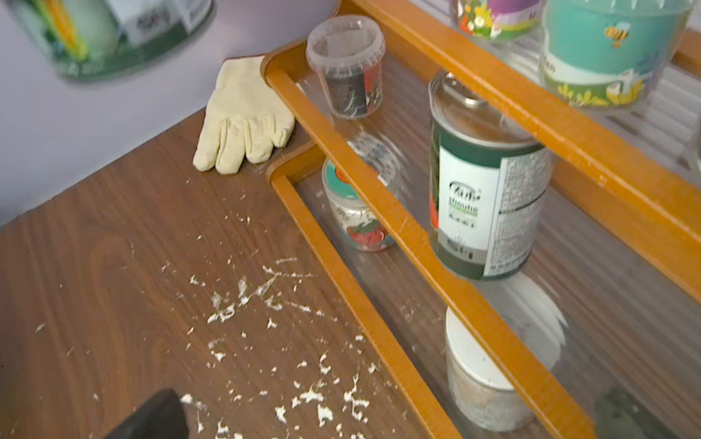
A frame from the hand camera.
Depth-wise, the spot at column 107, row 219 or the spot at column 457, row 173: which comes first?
spot at column 457, row 173
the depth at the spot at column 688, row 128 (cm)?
17.4
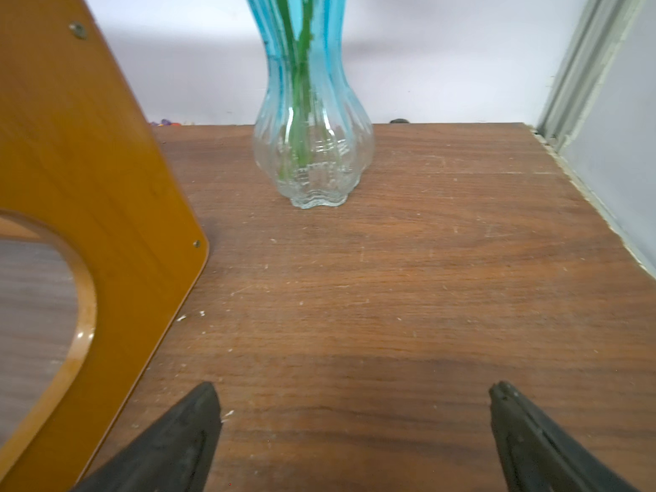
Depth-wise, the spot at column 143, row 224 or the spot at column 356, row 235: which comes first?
spot at column 143, row 224
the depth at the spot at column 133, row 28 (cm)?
38.4
